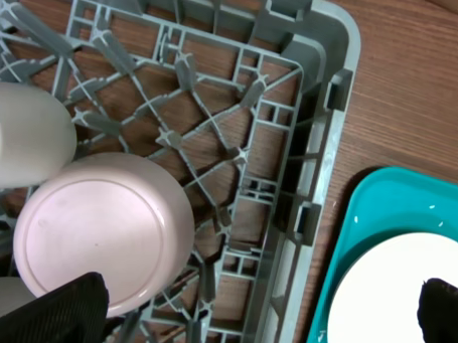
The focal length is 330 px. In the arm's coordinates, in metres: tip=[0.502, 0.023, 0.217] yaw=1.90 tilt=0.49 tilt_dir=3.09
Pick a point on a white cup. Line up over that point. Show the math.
White cup: at (7, 126)
Going straight down, the gripper lands at: (219, 212)
Gap right in the image ≈ -0.120 m
Gap up in the image ≈ 0.058 m
Image right, in the arm's axes = (cos(yaw), sin(yaw)) = (cos(1.90), sin(1.90)) = (-0.323, 0.946)
Image up, in the arm's axes = (-sin(yaw), cos(yaw)) = (-0.946, -0.323)
Move = gap right · image right + gap up · image up = -0.120 · (-0.323, 0.946) + 0.058 · (-0.946, -0.323) = (-0.016, -0.132) m
Goal = tip + move = (0.502, 0.023) + (-0.016, -0.132) = (0.486, -0.109) m
Length of the move = √((-0.016)² + (-0.132)²) = 0.133 m
Lined up already (within 0.02 m)? 0.133 ≥ 0.02, so no
